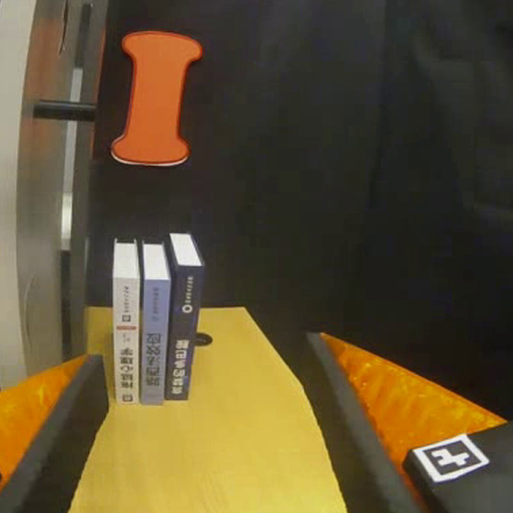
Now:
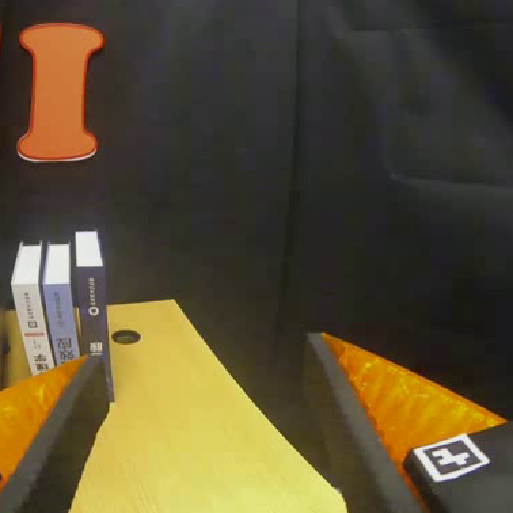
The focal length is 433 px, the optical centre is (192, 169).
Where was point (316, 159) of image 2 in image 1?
[394, 180]
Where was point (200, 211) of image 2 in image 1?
[280, 222]
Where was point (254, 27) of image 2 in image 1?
[344, 48]
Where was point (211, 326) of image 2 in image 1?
[280, 333]
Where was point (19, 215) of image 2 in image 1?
[108, 214]
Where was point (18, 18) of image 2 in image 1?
[121, 23]
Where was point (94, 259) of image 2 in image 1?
[192, 260]
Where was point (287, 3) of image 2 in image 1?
[375, 27]
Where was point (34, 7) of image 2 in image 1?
[137, 14]
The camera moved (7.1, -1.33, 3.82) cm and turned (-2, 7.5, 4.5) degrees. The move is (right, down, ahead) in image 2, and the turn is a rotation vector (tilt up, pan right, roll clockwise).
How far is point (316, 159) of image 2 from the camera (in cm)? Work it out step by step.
Match in image 1: (394, 180)
Lens distortion: too large to triangulate
Estimated depth ≈ 105.7 cm
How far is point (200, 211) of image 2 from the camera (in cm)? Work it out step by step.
Match in image 1: (280, 222)
Lens distortion: too large to triangulate
Estimated depth ≈ 105.6 cm
